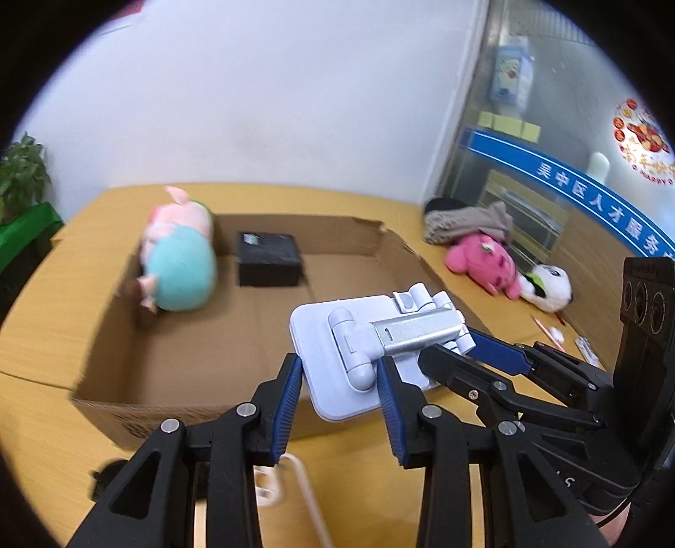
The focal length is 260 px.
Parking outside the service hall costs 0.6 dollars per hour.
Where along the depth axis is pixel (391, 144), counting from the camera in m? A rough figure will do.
0.87 m
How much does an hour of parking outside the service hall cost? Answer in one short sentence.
An hour of parking there costs 0.6 dollars.
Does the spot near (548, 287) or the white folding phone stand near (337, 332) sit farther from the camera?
the spot near (548, 287)
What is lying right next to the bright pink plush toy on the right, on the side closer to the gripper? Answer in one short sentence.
A black and white plush toy that looks like a panda is next to it.
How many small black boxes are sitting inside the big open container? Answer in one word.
One
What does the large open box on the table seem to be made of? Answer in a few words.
Brown cardboard
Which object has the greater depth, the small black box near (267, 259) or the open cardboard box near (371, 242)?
the open cardboard box
